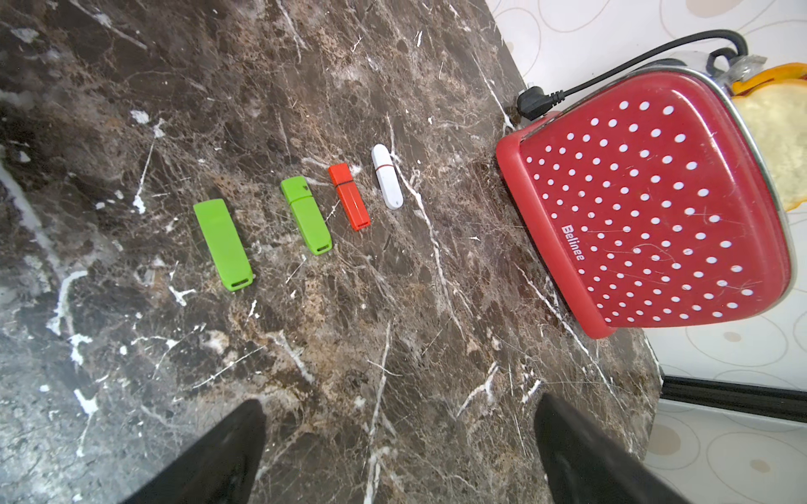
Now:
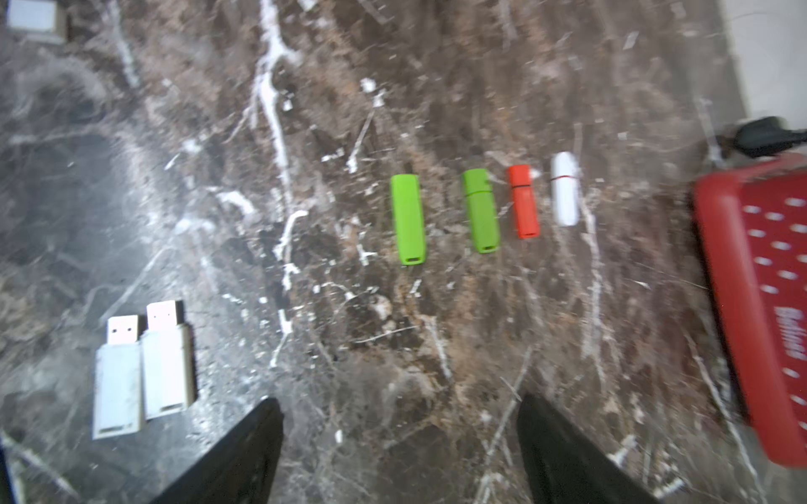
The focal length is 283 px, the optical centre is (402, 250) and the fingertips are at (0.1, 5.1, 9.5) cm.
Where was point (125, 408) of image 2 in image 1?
out of view
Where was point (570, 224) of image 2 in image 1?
[399, 206]
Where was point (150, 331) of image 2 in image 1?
out of view
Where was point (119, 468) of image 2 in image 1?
out of view
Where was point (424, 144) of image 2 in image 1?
[228, 165]
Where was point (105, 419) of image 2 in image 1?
out of view
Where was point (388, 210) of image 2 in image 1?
[199, 241]
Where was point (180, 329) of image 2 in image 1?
out of view
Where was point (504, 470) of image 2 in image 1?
[390, 441]
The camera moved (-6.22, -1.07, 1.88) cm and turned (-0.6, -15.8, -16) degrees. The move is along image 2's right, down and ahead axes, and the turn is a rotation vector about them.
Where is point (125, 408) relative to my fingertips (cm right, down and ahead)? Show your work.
Same point in image 1: out of view, so can't triangulate
Depth: about 14.1 cm
Right of the camera: about -13.9 cm
Down from the camera: about 7.4 cm
From the fingertips = (right, down, depth) - fingertips = (-13.9, 7.4, 14.1) - (0.1, 5.1, 9.5) = (-14.0, 2.3, 4.6) cm
Between the fingers? no
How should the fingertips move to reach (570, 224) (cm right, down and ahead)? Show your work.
Same point in image 1: (399, 206)
Lens distortion: small
Corrected for the turn = (399, 206) rotated by (0.6, 15.8, 16) degrees = (491, 213)
Disparity in x = 491 - 570 = -79 px
Pixels from centre = 491 - 402 = 89 px
Depth = (focal length * move right - pixels from centre * move ahead) / disparity = (283 * (-6.22) - 89 * 1.88) / (-79) = (-1760.26 - 167.32) / (-79) = -1927.58 / (-79) = 24.4 cm
Right of the camera: about 14.4 cm
Down from the camera: about -2.1 cm
From the fingertips = (right, down, depth) - fingertips = (14.4, -2.1, 24.4) - (0.1, 5.1, 9.5) = (14.3, -7.2, 14.9) cm
Between the fingers? no
